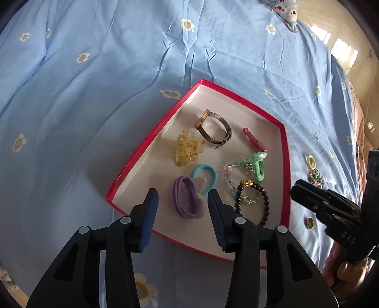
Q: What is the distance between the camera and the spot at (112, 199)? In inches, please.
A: About 5.1 in
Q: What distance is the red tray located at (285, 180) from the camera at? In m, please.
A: About 0.191 m
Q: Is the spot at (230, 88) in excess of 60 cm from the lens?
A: Nope
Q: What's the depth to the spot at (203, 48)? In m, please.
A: About 0.345 m
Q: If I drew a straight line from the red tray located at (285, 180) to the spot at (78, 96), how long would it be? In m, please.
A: About 0.410 m
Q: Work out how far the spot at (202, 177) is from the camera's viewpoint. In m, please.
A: About 0.181 m
